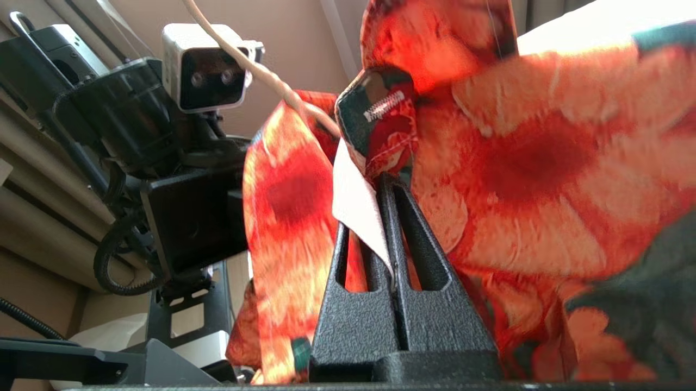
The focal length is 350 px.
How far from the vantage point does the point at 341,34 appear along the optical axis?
84.5 cm
